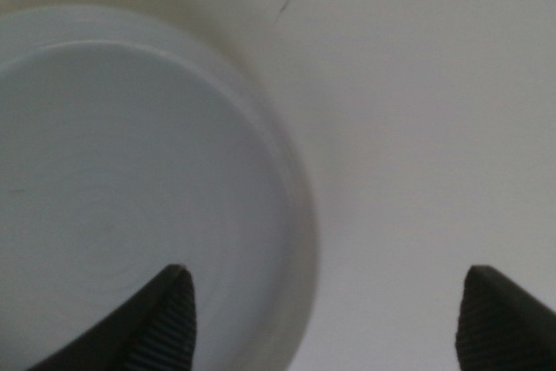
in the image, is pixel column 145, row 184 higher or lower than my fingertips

Pixel column 145, row 184 is higher in the image.

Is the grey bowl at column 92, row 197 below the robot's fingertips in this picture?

No.

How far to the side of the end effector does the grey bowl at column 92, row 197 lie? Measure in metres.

Just about 0.088 m to the left.

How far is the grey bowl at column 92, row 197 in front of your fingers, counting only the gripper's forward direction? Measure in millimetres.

Looks like 88 mm.

